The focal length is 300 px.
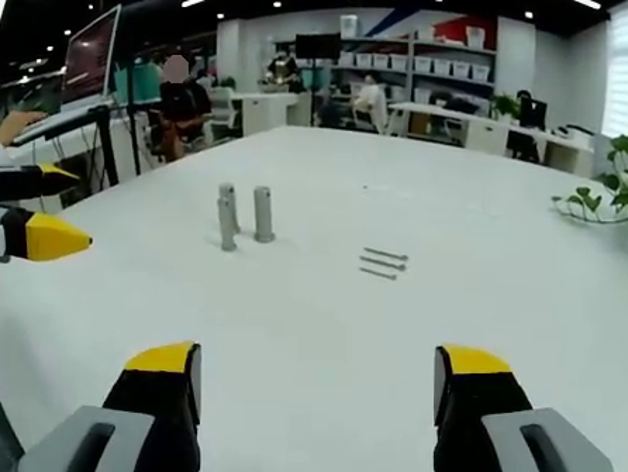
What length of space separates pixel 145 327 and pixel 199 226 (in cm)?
19.3

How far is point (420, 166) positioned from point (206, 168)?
1.656ft

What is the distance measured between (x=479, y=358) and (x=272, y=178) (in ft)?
1.67

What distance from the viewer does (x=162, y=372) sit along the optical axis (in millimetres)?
110

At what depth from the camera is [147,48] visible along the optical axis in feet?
4.54

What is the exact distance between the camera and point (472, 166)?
72.9 centimetres

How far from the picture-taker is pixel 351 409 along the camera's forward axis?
174 millimetres

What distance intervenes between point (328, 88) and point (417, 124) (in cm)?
156.9

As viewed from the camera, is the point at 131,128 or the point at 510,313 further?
the point at 131,128

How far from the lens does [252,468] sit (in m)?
0.13

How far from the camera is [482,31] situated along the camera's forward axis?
139.18 inches

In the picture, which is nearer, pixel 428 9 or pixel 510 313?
pixel 510 313

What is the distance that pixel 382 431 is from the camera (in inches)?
6.22

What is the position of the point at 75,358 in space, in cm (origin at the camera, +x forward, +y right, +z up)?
(17.4, -19.7, -10.8)

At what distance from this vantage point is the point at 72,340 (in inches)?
7.49

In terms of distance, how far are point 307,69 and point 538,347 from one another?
438.5 centimetres

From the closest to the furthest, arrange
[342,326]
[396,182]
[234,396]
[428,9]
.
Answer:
[234,396] → [342,326] → [396,182] → [428,9]

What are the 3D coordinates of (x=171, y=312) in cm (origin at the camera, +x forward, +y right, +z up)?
(24.4, -12.9, -7.1)

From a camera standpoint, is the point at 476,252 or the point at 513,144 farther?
the point at 513,144

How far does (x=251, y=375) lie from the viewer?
0.642ft

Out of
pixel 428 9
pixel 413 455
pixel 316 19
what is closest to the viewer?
pixel 413 455

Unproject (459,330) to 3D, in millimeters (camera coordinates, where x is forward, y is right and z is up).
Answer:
(234, 129, -85)

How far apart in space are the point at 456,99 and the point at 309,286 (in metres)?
3.77
